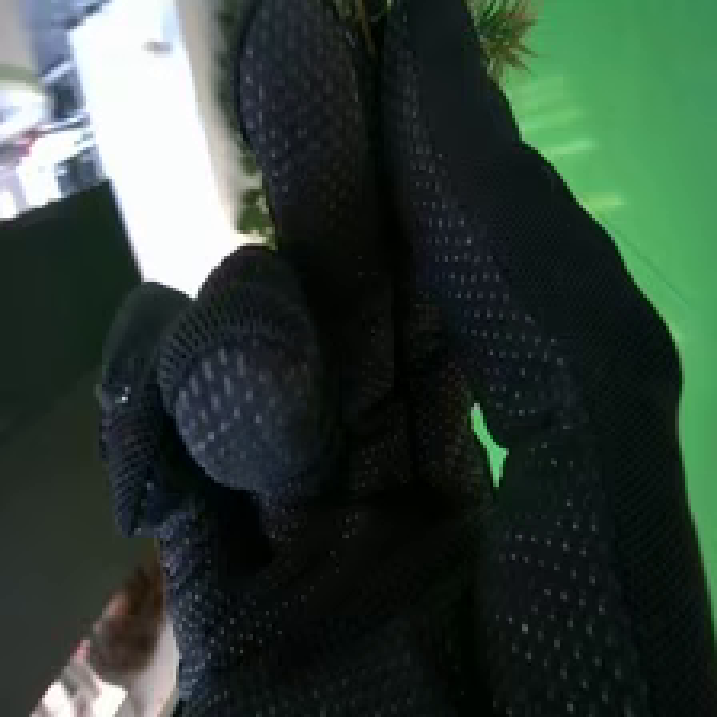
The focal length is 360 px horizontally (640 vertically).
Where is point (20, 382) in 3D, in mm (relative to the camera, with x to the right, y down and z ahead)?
(-473, 21, 497)

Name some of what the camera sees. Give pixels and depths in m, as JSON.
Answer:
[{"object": "sheet", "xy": [168, 152], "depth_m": 2.206}]

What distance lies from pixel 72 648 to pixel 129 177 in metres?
2.27

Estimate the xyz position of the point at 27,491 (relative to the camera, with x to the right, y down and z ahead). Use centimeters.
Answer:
(-46.9, 10.7, 50.2)

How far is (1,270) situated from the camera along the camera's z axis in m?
0.48

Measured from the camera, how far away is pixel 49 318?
1.712 ft

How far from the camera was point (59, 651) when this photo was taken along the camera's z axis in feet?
1.72

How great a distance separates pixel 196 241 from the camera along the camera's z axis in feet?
7.51

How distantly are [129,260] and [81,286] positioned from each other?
7.6cm

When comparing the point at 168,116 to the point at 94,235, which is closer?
the point at 94,235

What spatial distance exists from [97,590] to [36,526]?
10.0 cm

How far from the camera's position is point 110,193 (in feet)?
1.95

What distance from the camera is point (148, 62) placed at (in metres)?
2.12

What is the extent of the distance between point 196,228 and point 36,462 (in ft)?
6.31

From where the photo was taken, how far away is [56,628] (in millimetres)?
522

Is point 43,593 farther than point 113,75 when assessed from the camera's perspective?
No

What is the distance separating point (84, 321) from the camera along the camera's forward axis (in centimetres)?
55.7
